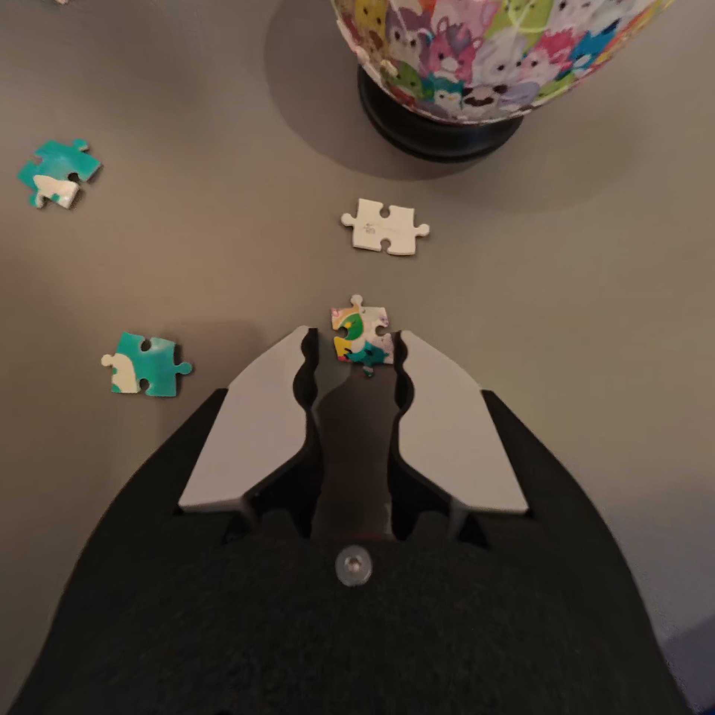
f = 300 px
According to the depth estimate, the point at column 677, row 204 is 15.8 cm from the camera.
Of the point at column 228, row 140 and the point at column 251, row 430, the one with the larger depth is the point at column 228, row 140.
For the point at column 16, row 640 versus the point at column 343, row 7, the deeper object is the point at column 16, row 640.
